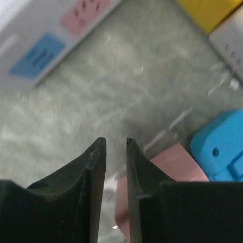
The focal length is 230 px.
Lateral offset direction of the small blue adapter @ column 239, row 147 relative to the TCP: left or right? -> right
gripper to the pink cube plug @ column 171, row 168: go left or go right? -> right
